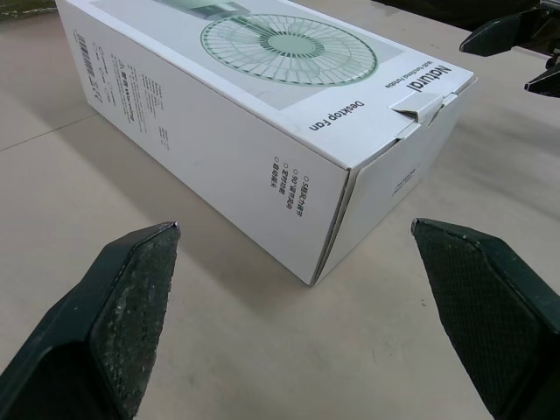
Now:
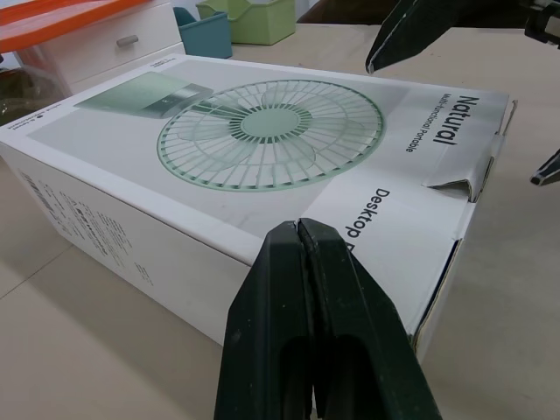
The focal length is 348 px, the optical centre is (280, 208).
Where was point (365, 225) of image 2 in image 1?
[341, 116]
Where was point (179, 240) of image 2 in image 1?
[208, 100]
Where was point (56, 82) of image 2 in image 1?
out of view
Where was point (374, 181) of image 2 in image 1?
[356, 96]
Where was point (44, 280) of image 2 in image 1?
[70, 133]
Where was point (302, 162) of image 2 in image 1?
[309, 73]
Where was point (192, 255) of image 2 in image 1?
[213, 115]
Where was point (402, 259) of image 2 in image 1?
[359, 138]
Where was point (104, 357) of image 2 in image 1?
[116, 195]
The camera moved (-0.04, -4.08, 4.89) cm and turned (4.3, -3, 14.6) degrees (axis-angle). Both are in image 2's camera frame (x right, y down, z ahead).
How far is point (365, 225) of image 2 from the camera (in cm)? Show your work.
Match in image 1: (341, 116)
Lens distortion: small
Corrected for the turn = (341, 116) rotated by (-4.3, 3, -14.6) degrees = (337, 128)
Disparity in y = 128 - 225 = -97 px
Pixels from centre = 128 - 208 = -80 px
Depth = (focal length × move down - pixels from centre × move ahead) / disparity = (348 × (-4.08) - (-80) × 4.89) / (-97) = (-1419.84 - (-391.2)) / (-97) = -1028.64 / (-97) = 10.6 cm
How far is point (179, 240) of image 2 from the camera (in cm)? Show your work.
Match in image 1: (208, 100)
Lens distortion: small
Corrected for the turn = (208, 100) rotated by (-4.3, 3, -14.6) degrees = (207, 147)
Disparity in y = 147 - 240 = -93 px
Pixels from centre = 147 - 208 = -61 px
Depth = (focal length × move down - pixels from centre × move ahead) / disparity = (348 × (-4.08) - (-61) × 4.89) / (-93) = (-1419.84 - (-298.29)) / (-93) = -1121.55 / (-93) = 12.1 cm
